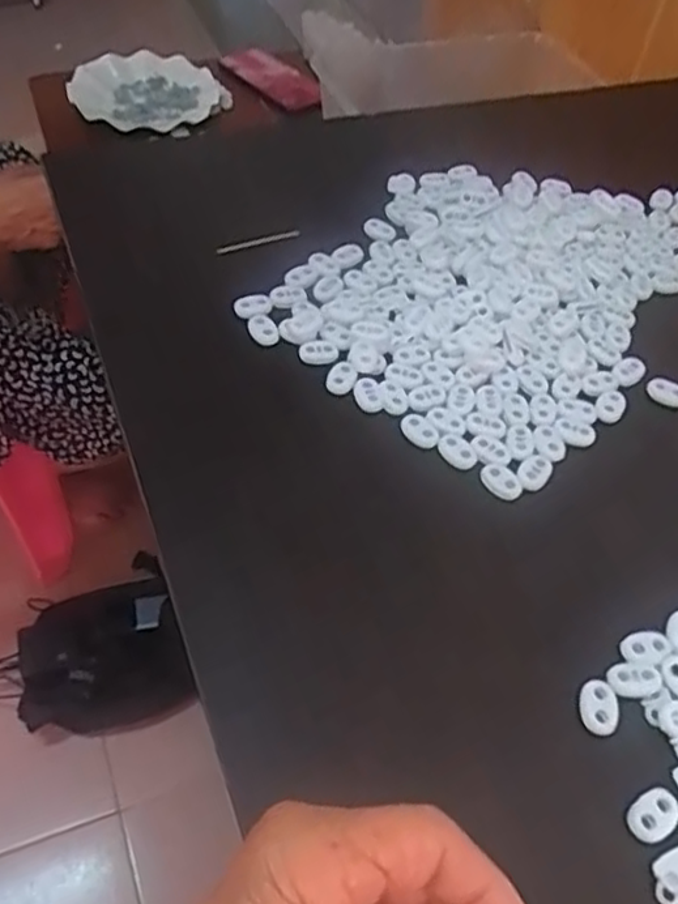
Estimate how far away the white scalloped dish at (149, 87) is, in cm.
103.3
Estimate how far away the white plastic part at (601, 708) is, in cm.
33.6
